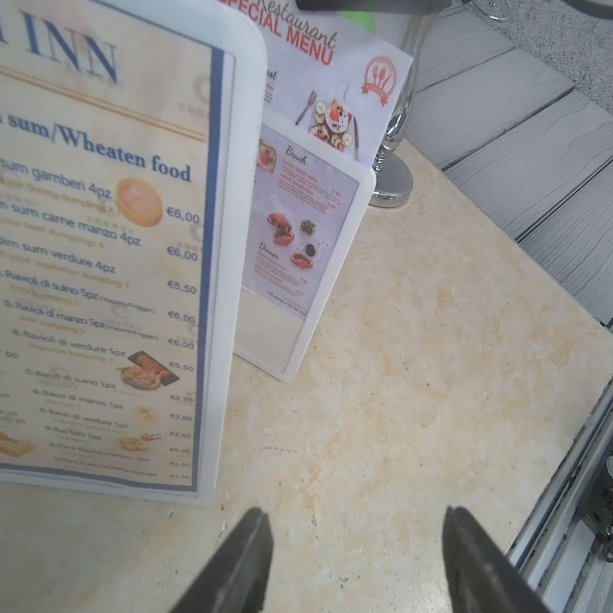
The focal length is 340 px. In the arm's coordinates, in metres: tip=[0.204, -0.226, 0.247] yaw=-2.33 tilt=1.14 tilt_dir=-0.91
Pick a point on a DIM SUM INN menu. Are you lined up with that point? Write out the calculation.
DIM SUM INN menu: pixel (31, 182)
Spot straight below the gripper: (258, 572)
Offset right in the image: about -0.130 m
Offset up in the image: about 0.108 m
Image right, in the arm's axes = (cos(yaw), sin(yaw)) = (cos(-2.33), sin(-2.33)) = (-0.688, -0.725)
Image up, in the arm's axes = (-sin(yaw), cos(yaw)) = (0.725, -0.688)
Move = offset right * image right + offset up * image up = -0.130 * (-0.688, -0.725) + 0.108 * (0.725, -0.688) = (0.168, 0.020) m
New position = tip + move = (0.204, -0.226) + (0.168, 0.020) = (0.372, -0.206) m
Distance to move = sqrt(0.168^2 + 0.020^2) = 0.169 m
Lined up (within 0.02 m)? 0.169 >= 0.02, so no
